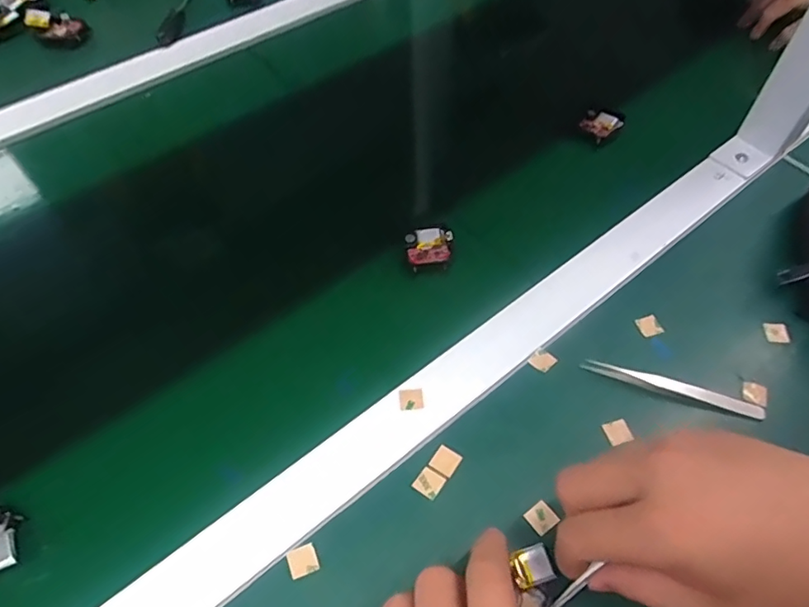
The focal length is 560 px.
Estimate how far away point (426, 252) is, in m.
0.417
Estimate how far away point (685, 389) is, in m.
0.360
